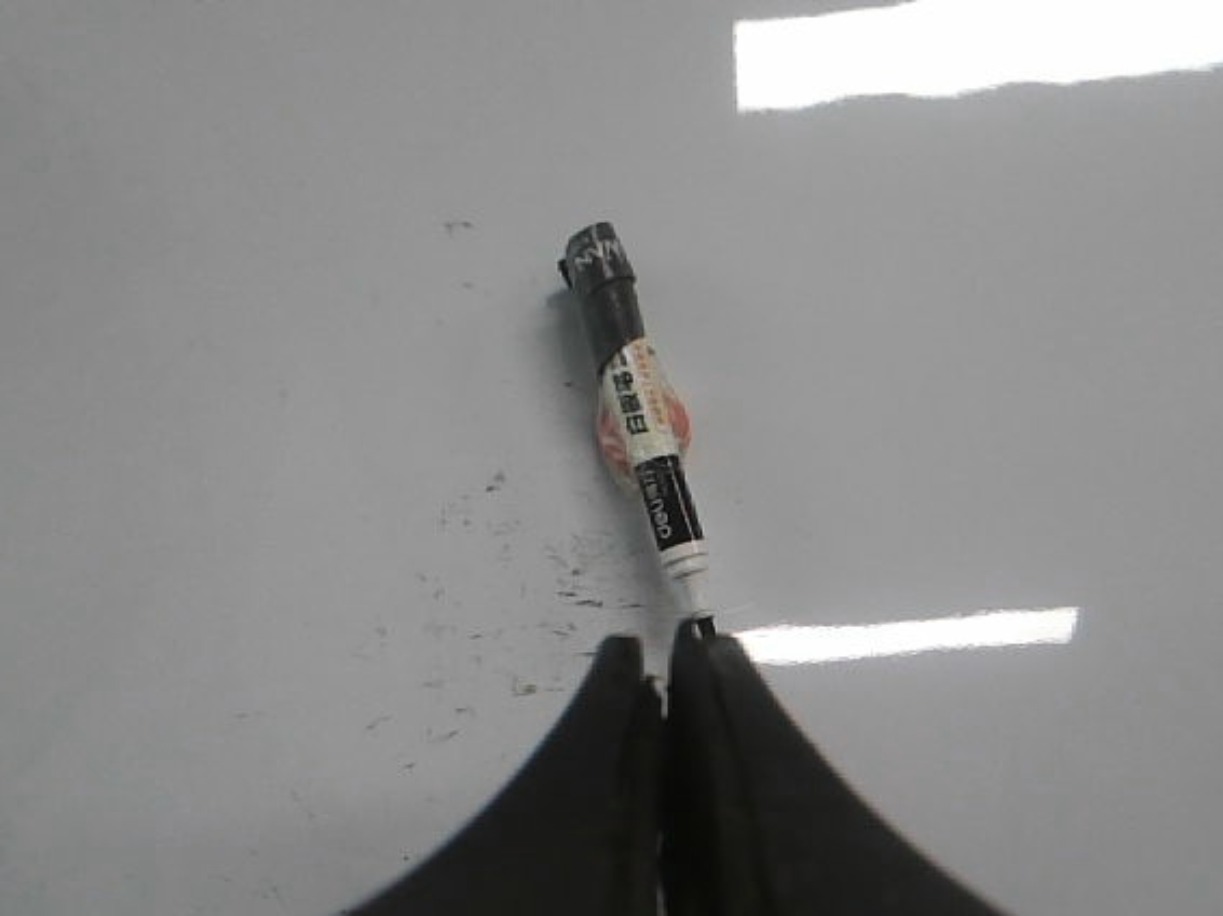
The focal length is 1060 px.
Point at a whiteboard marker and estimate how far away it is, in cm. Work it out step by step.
Pixel: (642, 420)
Opposite edges: (597, 223), (677, 582)
Size in pixels = √((677 - 597)² + (582 - 223)²) = 368 px
True size ≈ 11.8 cm
Distance = focal length · true size / size in pixels = 1060 · 11.8 / 368 = 34.0 cm
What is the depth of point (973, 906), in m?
0.070
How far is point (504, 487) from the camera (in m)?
0.349
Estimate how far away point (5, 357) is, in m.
0.354
